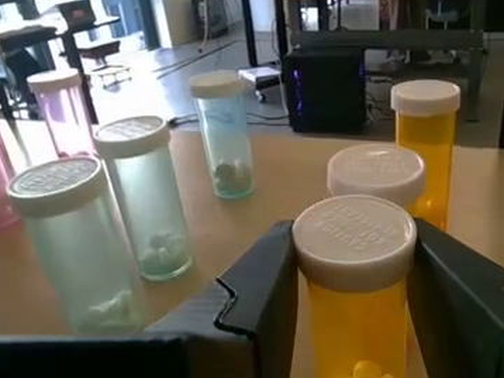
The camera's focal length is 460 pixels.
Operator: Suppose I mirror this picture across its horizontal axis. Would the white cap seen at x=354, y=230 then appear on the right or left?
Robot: Right.
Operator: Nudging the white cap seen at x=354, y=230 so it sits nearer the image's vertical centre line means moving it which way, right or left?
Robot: Left.
